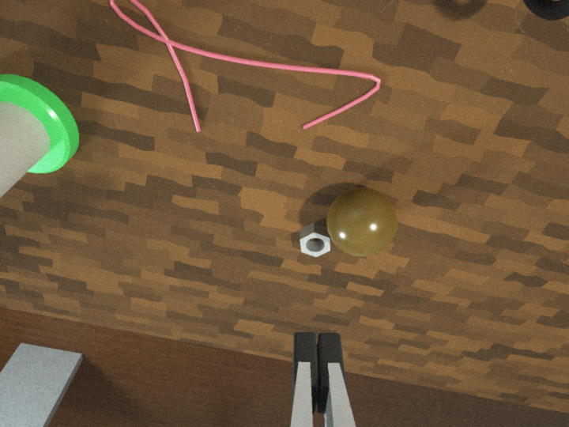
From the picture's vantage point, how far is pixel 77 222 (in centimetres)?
41.7

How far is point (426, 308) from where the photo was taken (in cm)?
47.9

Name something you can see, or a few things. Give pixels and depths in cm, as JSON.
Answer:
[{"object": "ball", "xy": [362, 221], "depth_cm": 31.9}, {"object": "nut", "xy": [317, 245], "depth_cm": 41.0}]

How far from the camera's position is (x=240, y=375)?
2.349 m

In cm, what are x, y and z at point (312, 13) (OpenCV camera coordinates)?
(2.1, -15.0, 27.3)

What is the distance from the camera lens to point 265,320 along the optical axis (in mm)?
514

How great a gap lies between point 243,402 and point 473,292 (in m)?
2.512

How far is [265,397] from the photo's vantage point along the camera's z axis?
2.512m

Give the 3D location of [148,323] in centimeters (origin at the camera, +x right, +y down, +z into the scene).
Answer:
(-19.9, 16.1, 53.3)

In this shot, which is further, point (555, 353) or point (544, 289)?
point (555, 353)

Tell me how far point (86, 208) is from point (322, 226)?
0.263 m

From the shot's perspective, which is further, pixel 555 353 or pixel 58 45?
pixel 555 353

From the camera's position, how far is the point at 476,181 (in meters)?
0.355

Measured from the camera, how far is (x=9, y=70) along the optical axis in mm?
312

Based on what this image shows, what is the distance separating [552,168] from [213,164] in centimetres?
32.3

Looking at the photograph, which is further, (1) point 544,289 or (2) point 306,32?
(1) point 544,289

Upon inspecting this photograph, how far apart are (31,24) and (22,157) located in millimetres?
106

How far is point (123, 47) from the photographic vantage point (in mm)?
295
